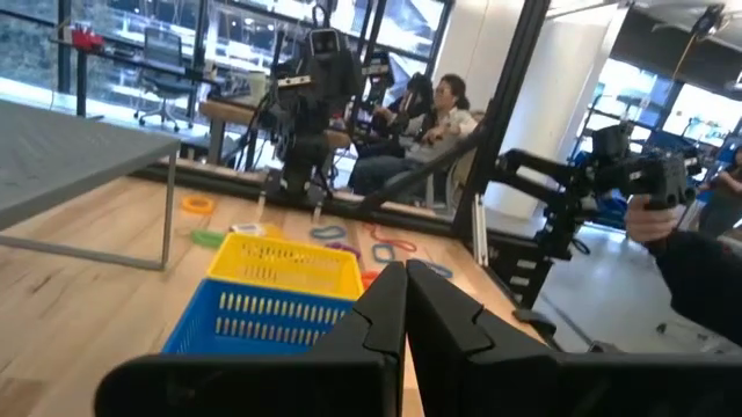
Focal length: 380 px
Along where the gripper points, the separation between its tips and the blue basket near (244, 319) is 0.206 m.
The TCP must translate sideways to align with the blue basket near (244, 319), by 0.135 m left.
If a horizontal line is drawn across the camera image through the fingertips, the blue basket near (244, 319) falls below it.
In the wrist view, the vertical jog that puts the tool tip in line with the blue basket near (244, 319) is 0.164 m down.
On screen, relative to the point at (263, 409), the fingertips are higher.
